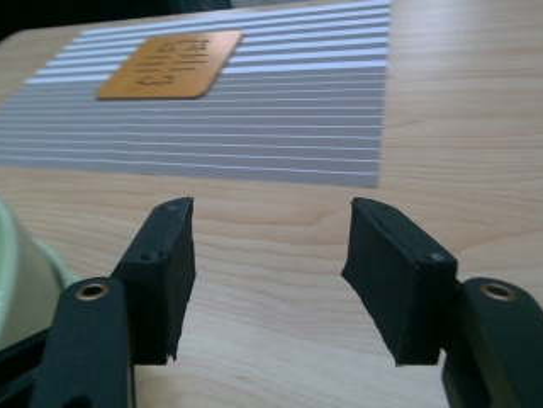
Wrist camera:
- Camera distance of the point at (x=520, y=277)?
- Around 19.4 cm.
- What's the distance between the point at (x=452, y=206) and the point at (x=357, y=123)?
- Around 10.0 cm.
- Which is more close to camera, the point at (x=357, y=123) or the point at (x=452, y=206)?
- The point at (x=452, y=206).
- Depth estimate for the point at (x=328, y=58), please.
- Around 36.5 cm.
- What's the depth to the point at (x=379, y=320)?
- Around 8.8 cm.
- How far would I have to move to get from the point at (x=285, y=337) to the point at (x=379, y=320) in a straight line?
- Around 11.2 cm.
